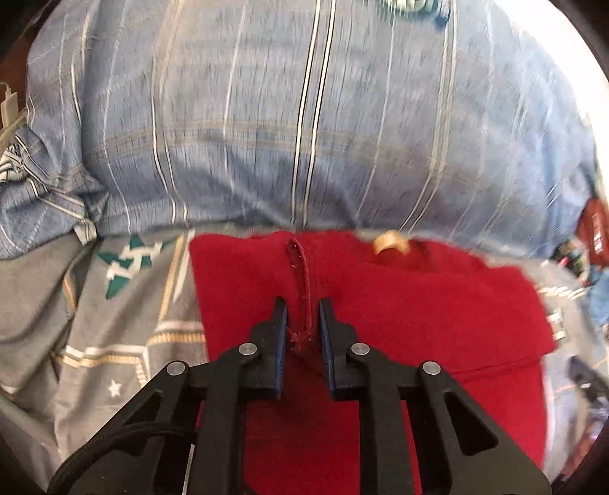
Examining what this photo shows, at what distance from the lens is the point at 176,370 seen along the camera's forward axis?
0.211ft

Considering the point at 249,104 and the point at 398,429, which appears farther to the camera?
the point at 249,104

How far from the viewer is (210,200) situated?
231 mm

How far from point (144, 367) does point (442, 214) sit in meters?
0.364

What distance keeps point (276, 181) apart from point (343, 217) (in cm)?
9.0

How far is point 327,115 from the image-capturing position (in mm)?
193

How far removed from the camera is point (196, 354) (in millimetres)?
157

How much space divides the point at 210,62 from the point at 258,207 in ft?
0.536

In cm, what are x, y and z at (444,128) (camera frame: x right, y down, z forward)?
(16.3, -13.8, 20.6)

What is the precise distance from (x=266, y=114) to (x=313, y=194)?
96 millimetres

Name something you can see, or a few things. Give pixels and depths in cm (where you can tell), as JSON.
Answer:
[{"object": "stitched cuff", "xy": [302, 289]}, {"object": "tan neck label", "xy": [388, 243], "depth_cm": 25.2}, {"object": "red garment", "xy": [418, 311]}, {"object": "grey bedsheet", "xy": [126, 342], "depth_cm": 14.7}]

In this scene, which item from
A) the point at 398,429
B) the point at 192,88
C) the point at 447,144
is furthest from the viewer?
the point at 447,144

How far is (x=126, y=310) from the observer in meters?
0.158

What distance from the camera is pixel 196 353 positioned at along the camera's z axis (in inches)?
6.19

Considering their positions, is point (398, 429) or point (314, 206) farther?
point (314, 206)

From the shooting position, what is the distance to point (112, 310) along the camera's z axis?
0.499ft

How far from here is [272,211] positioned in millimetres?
253

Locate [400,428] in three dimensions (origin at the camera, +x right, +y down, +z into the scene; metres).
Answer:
(0.026, 0.047, 0.045)
